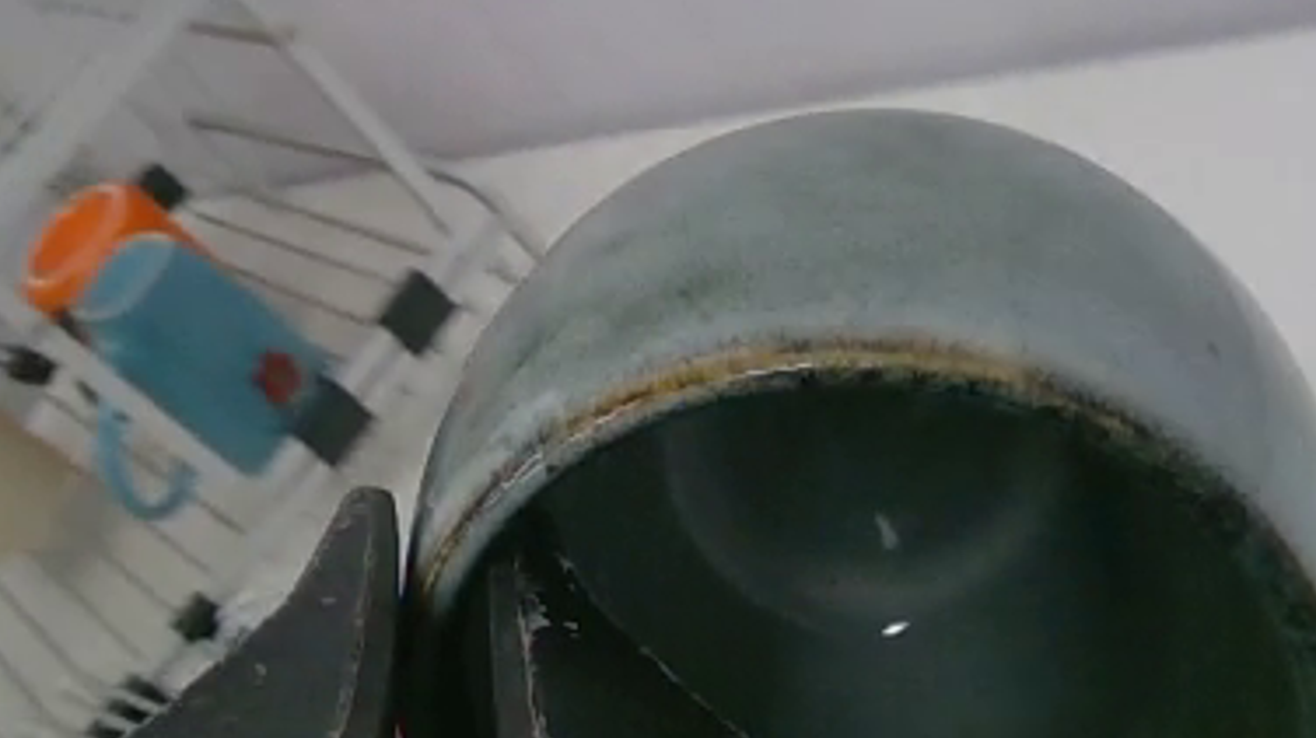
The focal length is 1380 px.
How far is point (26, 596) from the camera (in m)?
0.764
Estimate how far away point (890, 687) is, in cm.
16.6
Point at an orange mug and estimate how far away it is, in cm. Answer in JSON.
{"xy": [120, 201], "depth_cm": 71.0}
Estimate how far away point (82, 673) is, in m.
0.681
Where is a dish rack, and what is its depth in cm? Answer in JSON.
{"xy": [5, 676], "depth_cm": 73.3}
